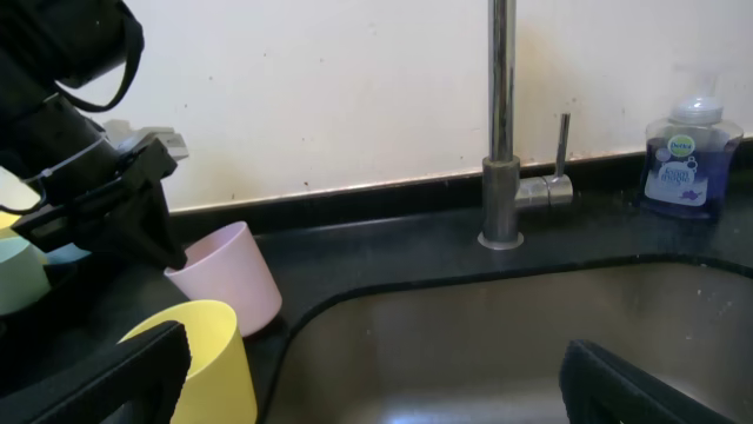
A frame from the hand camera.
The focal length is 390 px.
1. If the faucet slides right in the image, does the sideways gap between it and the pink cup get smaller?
no
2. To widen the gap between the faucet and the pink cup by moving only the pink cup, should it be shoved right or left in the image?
left
